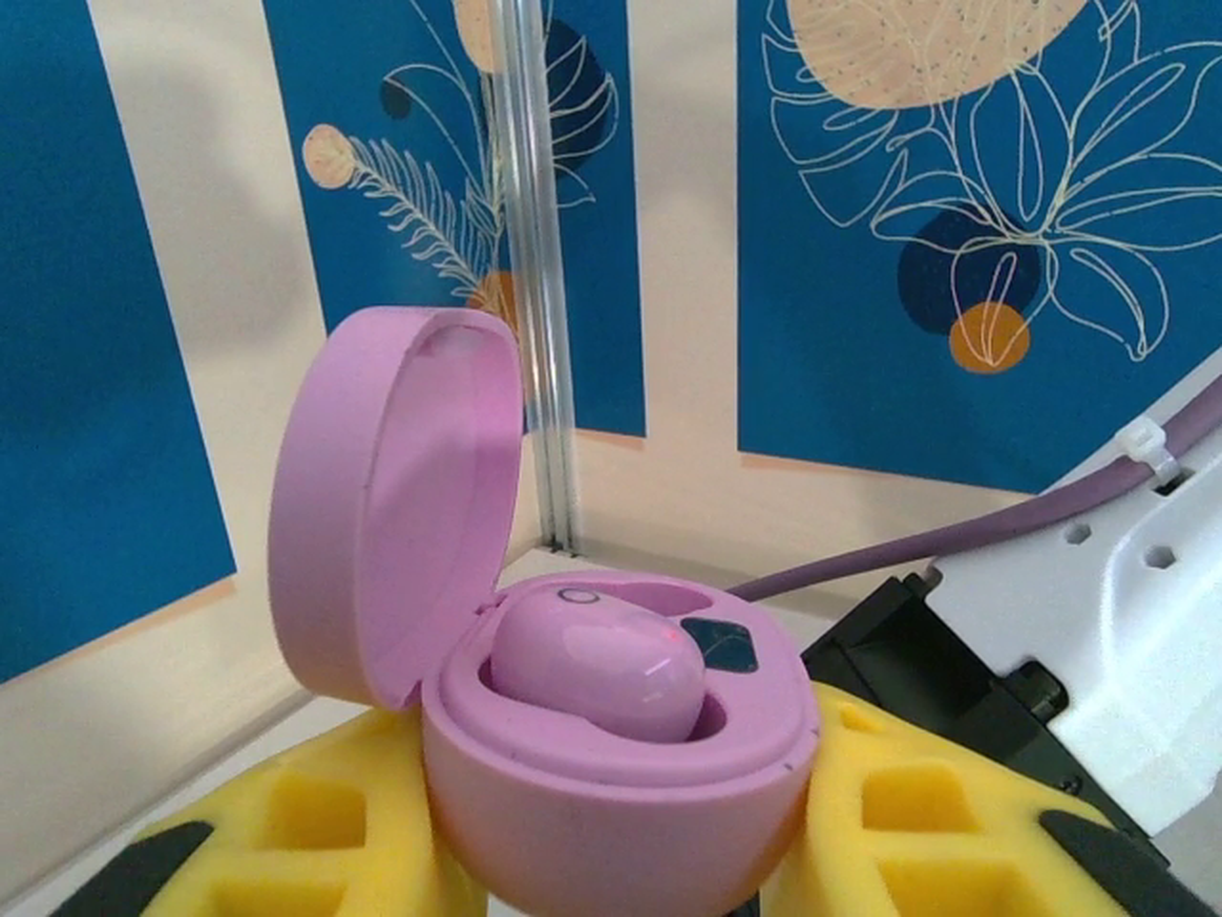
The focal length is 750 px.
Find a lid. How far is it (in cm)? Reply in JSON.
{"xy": [401, 449], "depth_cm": 9.2}
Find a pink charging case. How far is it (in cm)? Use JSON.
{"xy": [569, 816], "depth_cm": 6.6}
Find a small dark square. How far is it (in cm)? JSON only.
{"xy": [728, 648], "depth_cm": 8.8}
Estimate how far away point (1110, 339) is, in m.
0.58
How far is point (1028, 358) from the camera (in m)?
0.62
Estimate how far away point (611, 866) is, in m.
0.07
